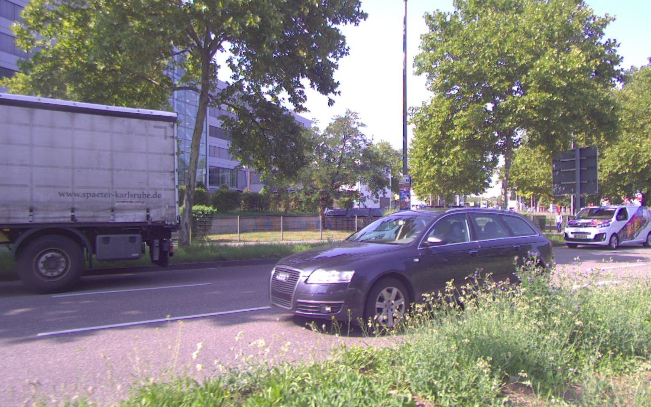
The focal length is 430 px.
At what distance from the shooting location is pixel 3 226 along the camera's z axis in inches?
294

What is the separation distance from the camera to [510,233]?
7.01 m

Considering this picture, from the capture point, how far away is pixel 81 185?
8.02 m

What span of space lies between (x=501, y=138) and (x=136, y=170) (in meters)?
22.6

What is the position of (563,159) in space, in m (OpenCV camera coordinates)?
(14.35, -2.57, 26.02)

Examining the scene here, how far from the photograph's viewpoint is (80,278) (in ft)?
30.6

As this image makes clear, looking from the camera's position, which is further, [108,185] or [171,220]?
[171,220]

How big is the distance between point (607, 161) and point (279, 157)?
1222 inches

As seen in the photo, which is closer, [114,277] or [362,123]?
[114,277]

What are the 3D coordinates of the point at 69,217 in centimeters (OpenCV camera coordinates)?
(-482, 25, 794)

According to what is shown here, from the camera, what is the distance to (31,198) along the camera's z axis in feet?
25.0

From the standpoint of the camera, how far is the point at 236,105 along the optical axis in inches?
570

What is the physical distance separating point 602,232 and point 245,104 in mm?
15587

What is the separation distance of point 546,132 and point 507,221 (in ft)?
62.1

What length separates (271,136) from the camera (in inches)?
605

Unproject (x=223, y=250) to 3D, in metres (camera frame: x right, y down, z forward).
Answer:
(-3.11, 1.37, 12.92)

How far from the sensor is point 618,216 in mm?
18825

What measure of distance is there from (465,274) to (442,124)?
802 inches

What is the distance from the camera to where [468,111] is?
61.7ft

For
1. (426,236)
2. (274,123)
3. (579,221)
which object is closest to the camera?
(426,236)

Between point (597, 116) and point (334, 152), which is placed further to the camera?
point (334, 152)

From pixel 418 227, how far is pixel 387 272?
2.52 meters

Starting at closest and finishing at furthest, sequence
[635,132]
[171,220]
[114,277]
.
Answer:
[171,220] → [114,277] → [635,132]
